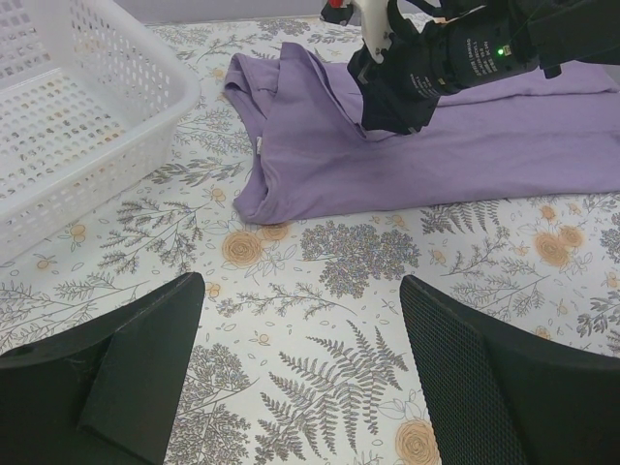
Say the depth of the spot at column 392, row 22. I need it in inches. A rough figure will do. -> 13 inches.
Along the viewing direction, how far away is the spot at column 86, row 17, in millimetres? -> 388 millimetres.
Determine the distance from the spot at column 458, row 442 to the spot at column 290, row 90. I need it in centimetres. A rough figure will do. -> 47 centimetres.
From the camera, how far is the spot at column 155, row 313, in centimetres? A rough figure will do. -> 10 centimetres.
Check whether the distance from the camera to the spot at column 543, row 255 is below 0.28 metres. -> No.
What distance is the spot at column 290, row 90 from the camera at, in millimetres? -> 492 millimetres.
